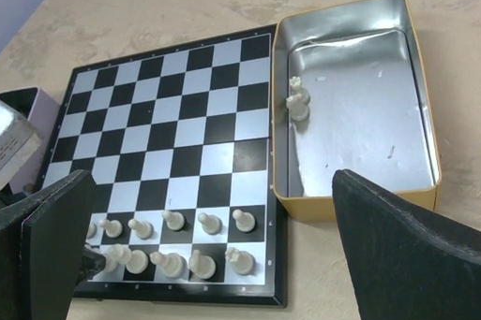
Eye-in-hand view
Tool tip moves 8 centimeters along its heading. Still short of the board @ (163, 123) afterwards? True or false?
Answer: True.
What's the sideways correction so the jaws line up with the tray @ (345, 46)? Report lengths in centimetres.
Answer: Right 12.9 centimeters.
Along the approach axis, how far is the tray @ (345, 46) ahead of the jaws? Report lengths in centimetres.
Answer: Roughly 24.0 centimeters.
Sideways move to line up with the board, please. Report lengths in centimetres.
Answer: Left 5.3 centimeters.
